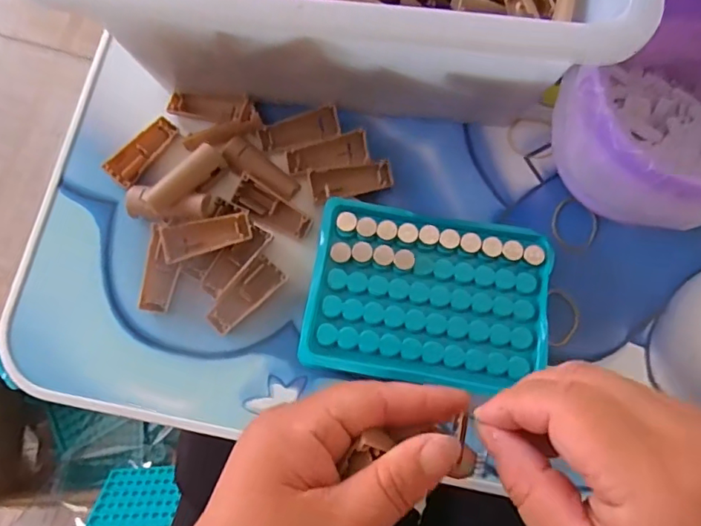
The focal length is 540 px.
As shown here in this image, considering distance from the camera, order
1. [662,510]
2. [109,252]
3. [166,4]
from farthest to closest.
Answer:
[109,252] → [166,4] → [662,510]

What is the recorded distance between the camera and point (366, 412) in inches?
8.25

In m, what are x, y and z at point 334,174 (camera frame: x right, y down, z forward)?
(-0.010, -0.054, 0.328)

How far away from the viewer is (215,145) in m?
0.32

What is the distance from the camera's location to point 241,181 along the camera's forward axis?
320 millimetres

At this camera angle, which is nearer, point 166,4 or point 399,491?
point 399,491

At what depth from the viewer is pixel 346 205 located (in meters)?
0.31

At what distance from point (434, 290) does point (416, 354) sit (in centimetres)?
3.7

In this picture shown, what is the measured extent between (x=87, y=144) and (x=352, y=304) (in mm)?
200

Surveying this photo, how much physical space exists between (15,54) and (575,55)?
1.12 m

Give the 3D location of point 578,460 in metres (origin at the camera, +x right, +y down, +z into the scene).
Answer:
(0.073, 0.063, 0.171)

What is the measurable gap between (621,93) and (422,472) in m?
0.25

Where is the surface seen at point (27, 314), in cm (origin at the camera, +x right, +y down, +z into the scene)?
(-18.9, 3.0, 31.4)

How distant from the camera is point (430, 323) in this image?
295 millimetres

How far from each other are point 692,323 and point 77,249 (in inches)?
14.31

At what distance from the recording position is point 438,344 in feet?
0.96

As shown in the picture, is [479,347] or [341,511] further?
[479,347]

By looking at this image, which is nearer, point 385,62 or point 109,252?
point 385,62

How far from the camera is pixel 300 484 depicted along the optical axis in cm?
19.0

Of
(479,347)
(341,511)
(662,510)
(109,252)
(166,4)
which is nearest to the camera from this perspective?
(662,510)

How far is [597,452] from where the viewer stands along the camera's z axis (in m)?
0.17

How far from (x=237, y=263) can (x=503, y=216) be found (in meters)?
0.16

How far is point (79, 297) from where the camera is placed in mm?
319
